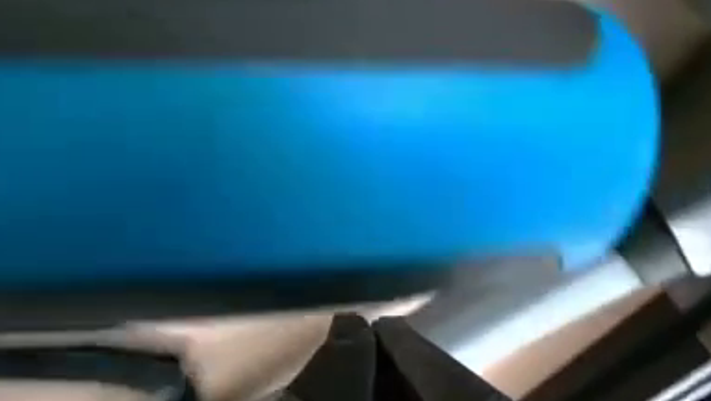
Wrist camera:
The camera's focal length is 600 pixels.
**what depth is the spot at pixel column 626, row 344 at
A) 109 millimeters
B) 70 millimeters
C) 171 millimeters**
C

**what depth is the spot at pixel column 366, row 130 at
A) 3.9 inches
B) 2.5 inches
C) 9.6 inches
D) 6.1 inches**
B

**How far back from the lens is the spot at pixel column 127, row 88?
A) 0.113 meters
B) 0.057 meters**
B

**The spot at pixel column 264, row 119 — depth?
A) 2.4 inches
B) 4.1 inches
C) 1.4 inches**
A

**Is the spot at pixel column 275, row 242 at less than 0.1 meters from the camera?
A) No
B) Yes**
B

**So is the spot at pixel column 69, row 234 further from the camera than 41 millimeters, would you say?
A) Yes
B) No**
A

